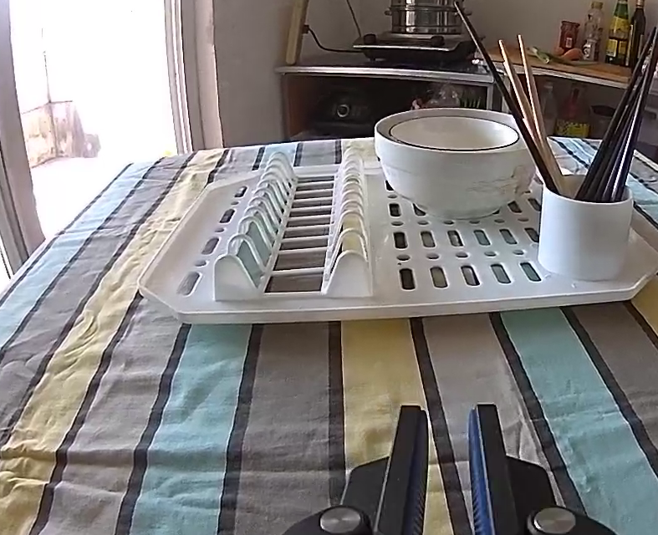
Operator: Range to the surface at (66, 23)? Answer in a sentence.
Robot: The surface at (66, 23) sits about 176.8 cm away.
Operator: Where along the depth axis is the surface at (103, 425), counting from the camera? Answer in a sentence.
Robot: The depth is 26.8 cm.
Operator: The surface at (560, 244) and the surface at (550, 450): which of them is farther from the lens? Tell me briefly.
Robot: The surface at (560, 244), by depth.
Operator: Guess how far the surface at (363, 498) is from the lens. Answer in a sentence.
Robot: Its depth is about 9.0 cm.
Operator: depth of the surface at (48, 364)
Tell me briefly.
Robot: 31.9 cm from the camera.
